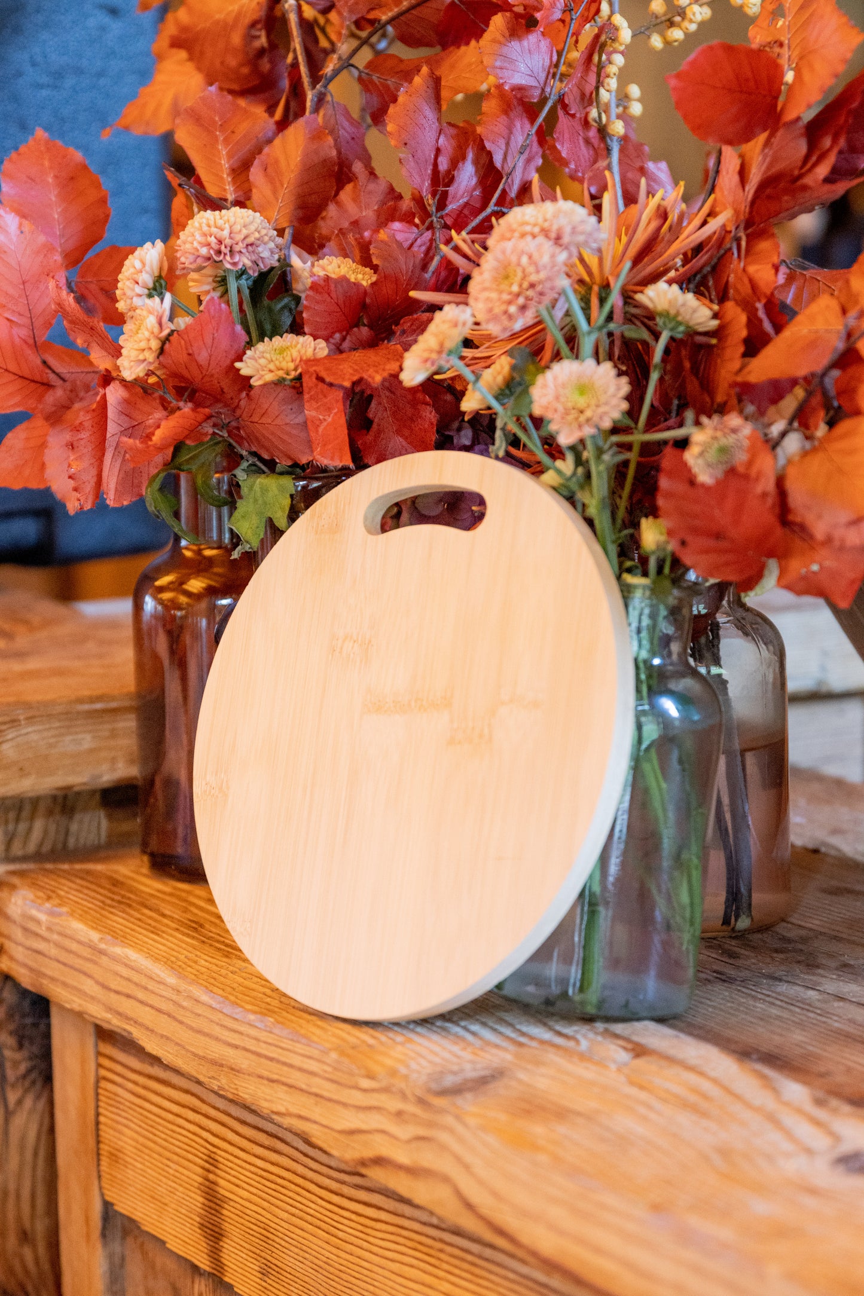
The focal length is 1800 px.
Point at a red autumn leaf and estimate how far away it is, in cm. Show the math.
Position in the image: (723, 516)
Endpoints: (672, 448), (760, 577)
Size in the image = sqrt((760 - 672)^2 + (577 - 448)^2) = 156 px
Real size ≈ 6.4 cm
Depth = focal length * real size / size in the image = 1800 * 6.4 / 156 = 73.8 cm
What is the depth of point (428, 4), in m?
1.005
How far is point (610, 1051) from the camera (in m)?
0.782
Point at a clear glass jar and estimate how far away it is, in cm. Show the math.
Position in the image: (643, 845)
Endpoints: (608, 1016), (689, 604)
Size in the image = sqrt((689 - 608)^2 + (1016 - 604)^2) = 420 px
Real size ≈ 18.6 cm
Depth = focal length * real size / size in the image = 1800 * 18.6 / 420 = 79.7 cm
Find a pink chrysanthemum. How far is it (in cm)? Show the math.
Position in the image: (550, 227)
Endpoints: (497, 222), (601, 231)
Size in the image = sqrt((601 - 497)^2 + (231 - 222)^2) = 104 px
Real size ≈ 4.2 cm
Depth = focal length * real size / size in the image = 1800 * 4.2 / 104 = 72.7 cm
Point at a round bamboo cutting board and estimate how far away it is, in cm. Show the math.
Position in the image: (412, 743)
Endpoints: (338, 1015), (494, 463)
Size in the image = sqrt((494 - 338)^2 + (1015 - 463)^2) = 574 px
Real size ≈ 25.5 cm
Depth = focal length * real size / size in the image = 1800 * 25.5 / 574 = 80.0 cm
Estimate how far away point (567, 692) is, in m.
0.752
